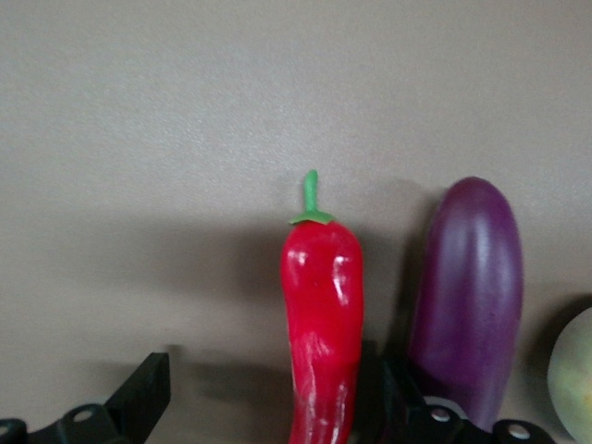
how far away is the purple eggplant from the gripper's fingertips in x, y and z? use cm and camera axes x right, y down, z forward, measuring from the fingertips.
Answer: [7.0, -3.7, -4.0]
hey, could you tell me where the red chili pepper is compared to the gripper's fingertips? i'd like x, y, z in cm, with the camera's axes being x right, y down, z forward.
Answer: [1.9, -5.2, -3.2]
